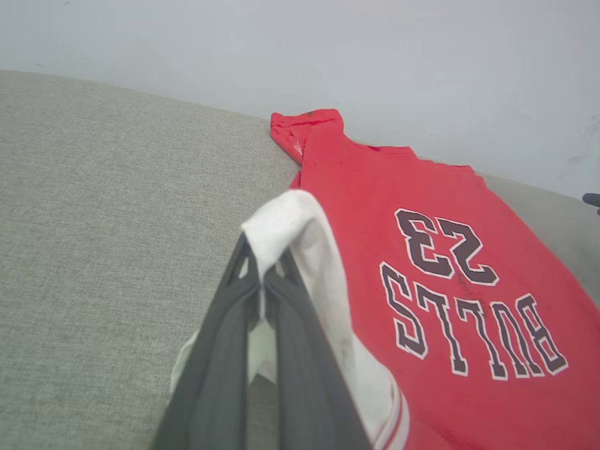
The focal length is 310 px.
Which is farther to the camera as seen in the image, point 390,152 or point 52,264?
point 390,152

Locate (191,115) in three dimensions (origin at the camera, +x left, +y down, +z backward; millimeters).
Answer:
(133, -135, -360)

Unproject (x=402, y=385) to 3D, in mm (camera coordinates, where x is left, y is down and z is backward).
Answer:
(-61, 97, -191)

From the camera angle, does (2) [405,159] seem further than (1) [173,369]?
Yes

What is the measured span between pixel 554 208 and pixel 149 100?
60.3 cm

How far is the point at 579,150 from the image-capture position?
27.96 inches

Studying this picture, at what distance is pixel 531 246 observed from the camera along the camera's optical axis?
36.0 cm

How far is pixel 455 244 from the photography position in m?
0.31

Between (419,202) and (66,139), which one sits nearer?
(66,139)

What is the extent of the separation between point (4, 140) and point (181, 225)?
18.0 centimetres

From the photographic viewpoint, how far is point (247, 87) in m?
0.54

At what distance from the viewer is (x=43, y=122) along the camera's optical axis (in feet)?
0.87

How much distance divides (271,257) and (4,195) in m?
0.24

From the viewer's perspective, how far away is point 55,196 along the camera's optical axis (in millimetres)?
208

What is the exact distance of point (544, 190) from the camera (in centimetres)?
54.0

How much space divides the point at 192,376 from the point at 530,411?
24.6 cm

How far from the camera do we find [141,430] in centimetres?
14.2

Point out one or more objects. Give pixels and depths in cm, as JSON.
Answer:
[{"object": "white cloth", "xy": [288, 225], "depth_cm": 8.3}, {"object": "pale wall", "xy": [313, 49], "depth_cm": 50.5}]
